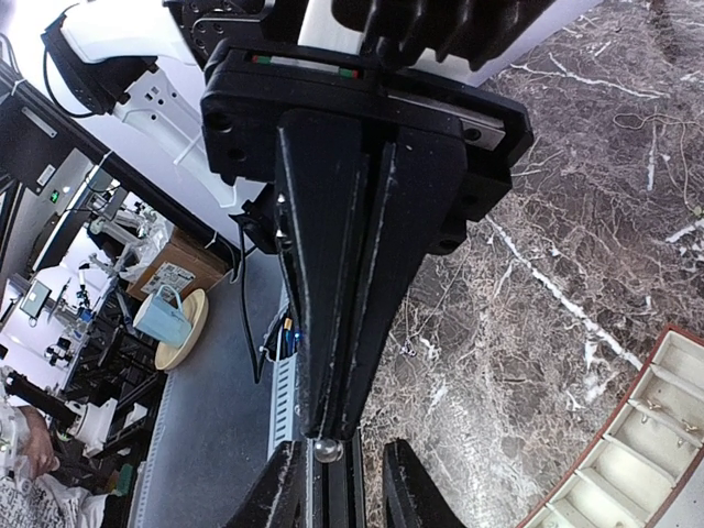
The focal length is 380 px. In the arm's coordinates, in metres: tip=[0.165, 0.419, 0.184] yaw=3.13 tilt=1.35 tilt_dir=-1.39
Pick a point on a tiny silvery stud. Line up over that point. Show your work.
Tiny silvery stud: at (327, 447)
Going straight down, the gripper lands at: (342, 456)
Error right in the picture ≈ 0.002 m
Error up in the picture ≈ 0.000 m
Picture right, in the arm's axes = (cos(yaw), sin(yaw)) = (cos(3.13), sin(3.13)) = (-1.000, 0.012)
Picture up, in the arm's axes = (-sin(yaw), cos(yaw)) = (-0.012, -1.000)
Move = error right * picture right + error up * picture up = 0.002 * (-1.000, 0.012) + 0.000 * (-0.012, -1.000) = (-0.002, 0.000) m
New position = tip + move = (0.165, 0.419) + (-0.002, 0.000) = (0.163, 0.419) m
Length of the move = sqrt((-0.002)^2 + 0.000^2) = 0.002 m
Already lined up (within 0.02 m)? 0.002 < 0.02, so yes
